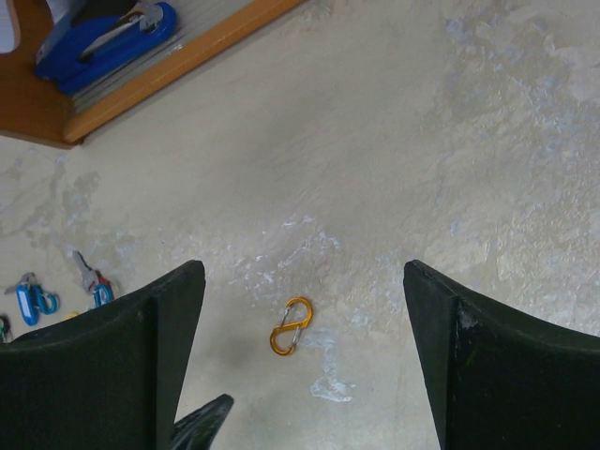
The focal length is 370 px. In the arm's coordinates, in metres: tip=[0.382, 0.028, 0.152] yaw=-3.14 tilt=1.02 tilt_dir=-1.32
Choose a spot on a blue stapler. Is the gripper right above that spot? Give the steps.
Blue stapler: at (100, 35)
Spot straight below the gripper: (374, 263)
Error right in the image ≈ -0.228 m
Error up in the image ≈ 0.202 m
Image right, in the arm's axes = (cos(yaw), sin(yaw)) = (cos(-3.14), sin(-3.14)) = (-1.000, -0.002)
Image up, in the arm's axes = (-sin(yaw), cos(yaw)) = (0.002, -1.000)
Move = error right · image right + error up · image up = -0.228 · (-1.000, -0.002) + 0.202 · (0.002, -1.000) = (0.228, -0.202) m
Goal = tip + move = (0.382, 0.028) + (0.228, -0.202) = (0.610, -0.174) m
Length of the move = √(0.228² + (-0.202)²) = 0.305 m
Lined up (within 0.02 m)? 0.305 ≥ 0.02, so no
